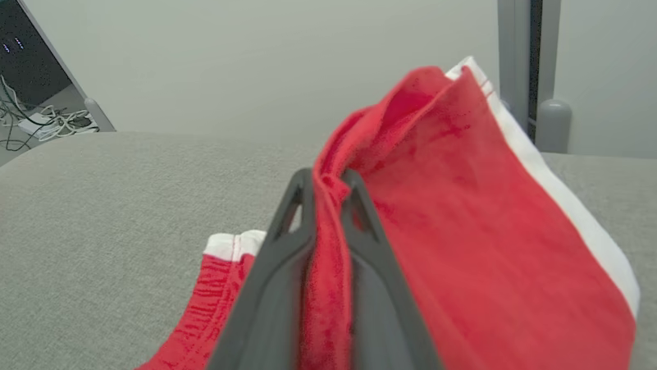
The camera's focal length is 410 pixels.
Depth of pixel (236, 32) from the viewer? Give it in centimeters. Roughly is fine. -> 63 cm
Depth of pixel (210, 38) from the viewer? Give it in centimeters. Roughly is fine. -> 66 cm
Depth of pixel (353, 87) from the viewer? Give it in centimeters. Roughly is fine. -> 60 cm
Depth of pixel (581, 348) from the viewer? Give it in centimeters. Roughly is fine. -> 14 cm
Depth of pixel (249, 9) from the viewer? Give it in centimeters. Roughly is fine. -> 59 cm
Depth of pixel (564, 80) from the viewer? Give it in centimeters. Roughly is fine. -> 46 cm
